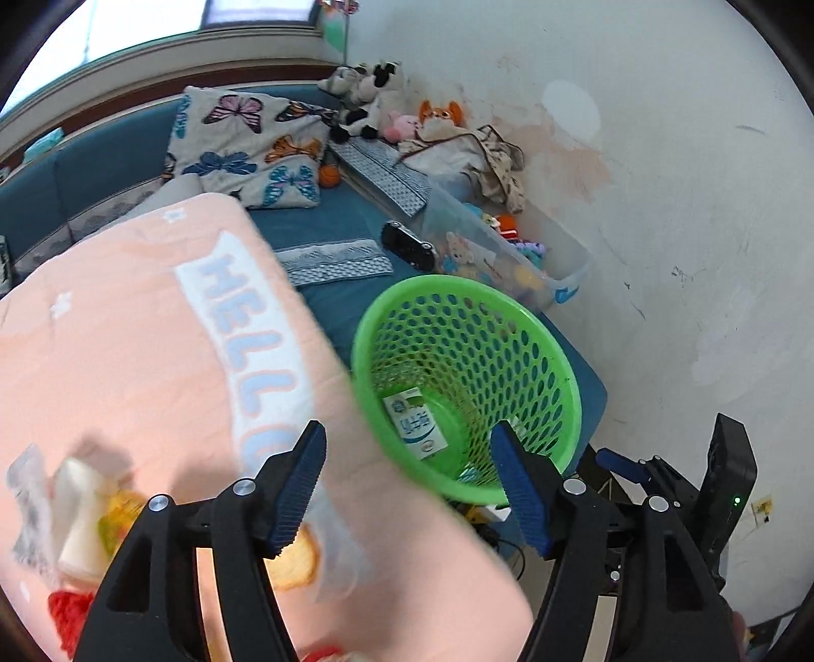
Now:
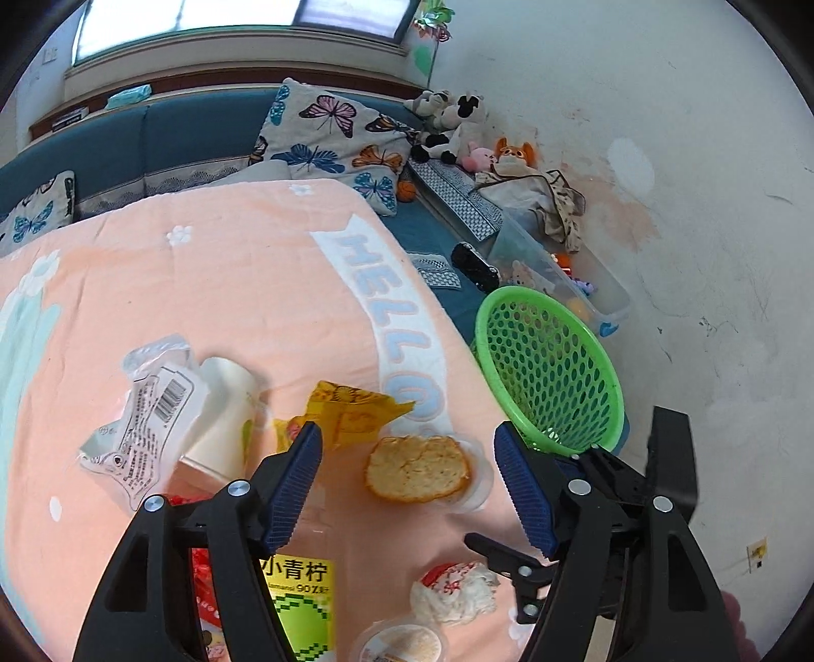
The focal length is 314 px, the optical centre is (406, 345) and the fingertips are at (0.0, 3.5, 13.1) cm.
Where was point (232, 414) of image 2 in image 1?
[85, 516]
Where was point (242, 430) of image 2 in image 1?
[98, 529]
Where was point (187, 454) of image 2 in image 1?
[61, 557]
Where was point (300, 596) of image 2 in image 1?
out of view
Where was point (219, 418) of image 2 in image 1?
[74, 524]
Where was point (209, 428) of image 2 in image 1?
[69, 533]
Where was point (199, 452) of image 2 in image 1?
[68, 555]
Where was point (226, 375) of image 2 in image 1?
[74, 477]
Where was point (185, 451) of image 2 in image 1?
[58, 556]
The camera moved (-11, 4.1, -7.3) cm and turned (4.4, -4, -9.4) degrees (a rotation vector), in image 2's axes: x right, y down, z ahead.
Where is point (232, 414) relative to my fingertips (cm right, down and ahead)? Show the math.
Same point in image 1: (85, 516)
Lens distortion: too large to triangulate
Estimated depth ≈ 17.6 cm
Right of the camera ≈ -11.1 cm
Down from the camera ≈ 4.4 cm
Offset = (right, down, depth) - fingertips = (-11.1, 4.4, 17.6) - (0.0, 3.5, 13.1) = (-11.1, 0.9, 4.5) cm
Between the fingers? no
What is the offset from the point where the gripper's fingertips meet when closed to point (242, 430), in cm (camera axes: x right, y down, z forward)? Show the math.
Same point in image 1: (98, 529)
Lens distortion: too large to triangulate
Estimated depth ≈ 18.1 cm
Right of the camera ≈ -10.7 cm
Down from the camera ≈ 5.6 cm
Offset = (right, down, depth) - fingertips = (-10.7, 5.6, 18.1) - (0.0, 3.5, 13.1) = (-10.7, 2.1, 5.0) cm
Between the fingers? no
